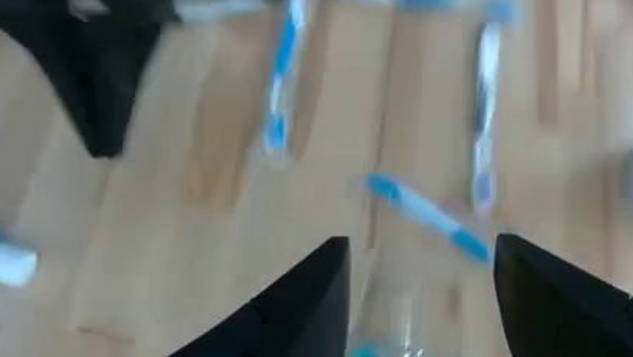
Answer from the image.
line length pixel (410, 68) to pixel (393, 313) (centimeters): 21
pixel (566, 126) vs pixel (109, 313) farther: pixel (566, 126)
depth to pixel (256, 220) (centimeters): 38
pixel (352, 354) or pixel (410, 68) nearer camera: pixel (352, 354)
